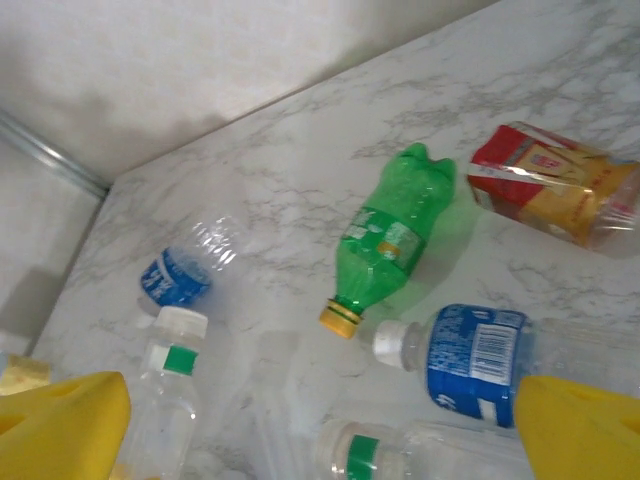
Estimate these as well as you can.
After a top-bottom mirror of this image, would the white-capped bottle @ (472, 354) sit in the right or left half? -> right
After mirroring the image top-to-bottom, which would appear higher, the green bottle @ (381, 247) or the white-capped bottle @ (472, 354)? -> the white-capped bottle
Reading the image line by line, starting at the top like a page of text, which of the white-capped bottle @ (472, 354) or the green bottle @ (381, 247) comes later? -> the white-capped bottle
